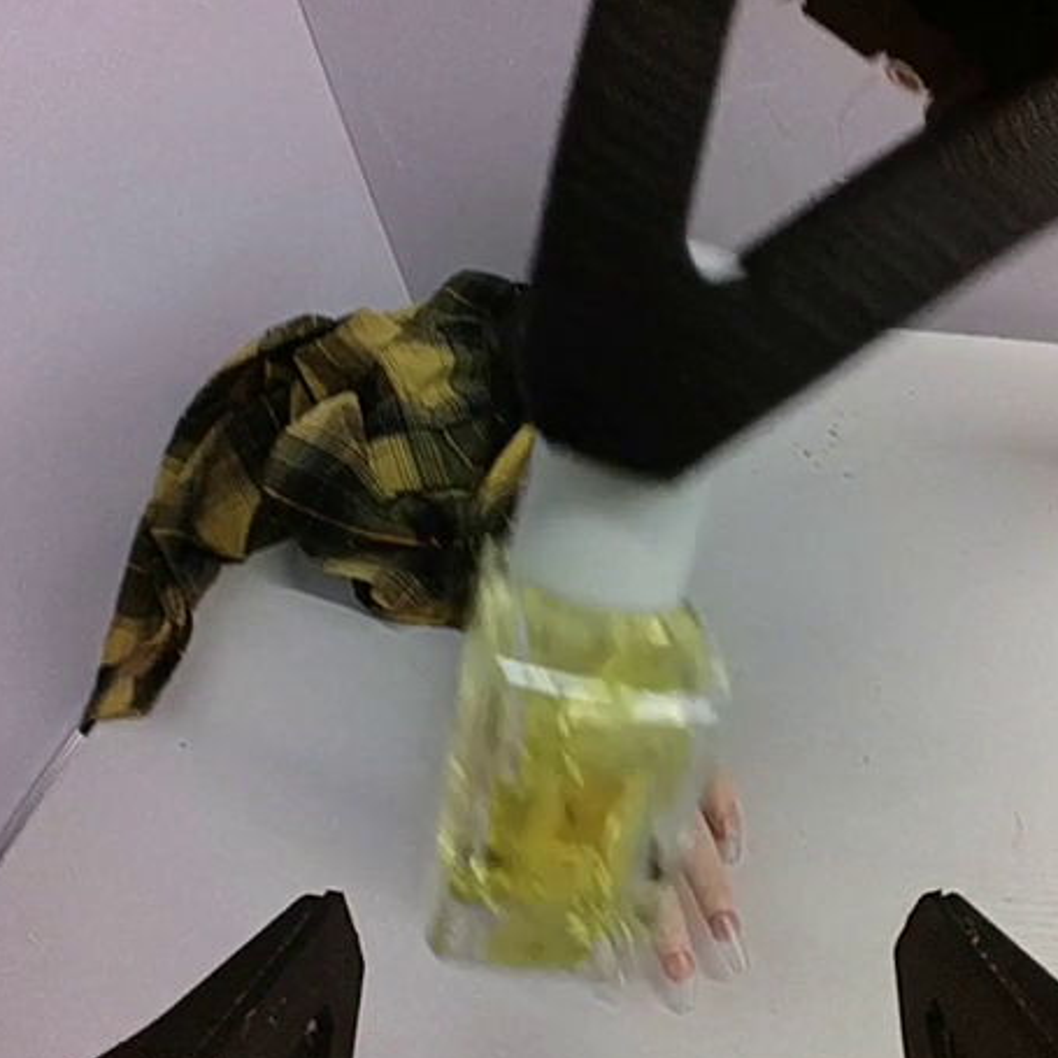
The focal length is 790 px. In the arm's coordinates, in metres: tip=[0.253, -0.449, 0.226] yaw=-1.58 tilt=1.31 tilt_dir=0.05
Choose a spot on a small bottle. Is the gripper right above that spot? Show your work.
Small bottle: pixel (594, 680)
Going straight down, the gripper lands at: (639, 938)
Gap right in the image ≈ 0.007 m, after correcting for the viewing angle (in raw pixels, the point is left of the landing spot)
Gap up in the image ≈ 0.004 m
Image right, in the arm's axes = (cos(yaw), sin(yaw)) = (cos(-1.58), sin(-1.58)) = (-0.009, -1.000)
Image up, in the arm's axes = (-sin(yaw), cos(yaw)) = (1.000, -0.009)
Move = gap right × image right + gap up × image up = 0.007 × (-0.009, -1.000) + 0.004 × (1.000, -0.009) = (0.004, -0.007) m
Target = tip + move = (0.253, -0.449) + (0.004, -0.007) = (0.257, -0.456) m
Length of the move = √(0.004² + (-0.007)²) = 0.008 m
Lined up (within 0.02 m)? 0.008 < 0.02, so yes
